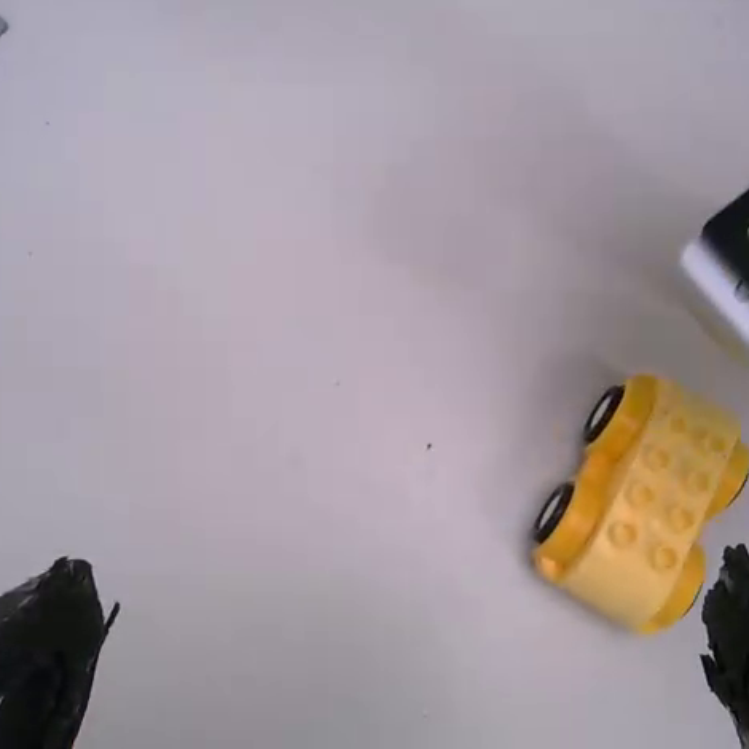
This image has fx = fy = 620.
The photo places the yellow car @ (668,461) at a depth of 9 inches.
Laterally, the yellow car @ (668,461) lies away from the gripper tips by 4 inches to the right.
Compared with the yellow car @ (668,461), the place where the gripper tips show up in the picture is lower.
